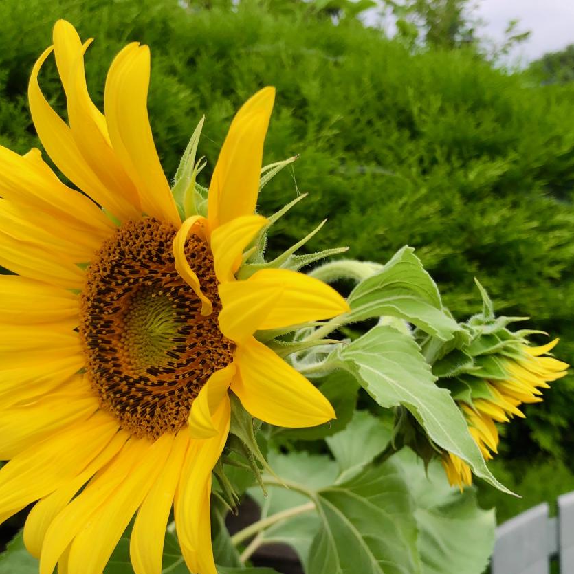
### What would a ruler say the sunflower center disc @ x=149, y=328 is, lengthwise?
0.098 m

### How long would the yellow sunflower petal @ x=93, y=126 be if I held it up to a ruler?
0.082 m

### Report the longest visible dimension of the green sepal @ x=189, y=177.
0.041 m

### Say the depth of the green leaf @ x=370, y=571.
0.466 m

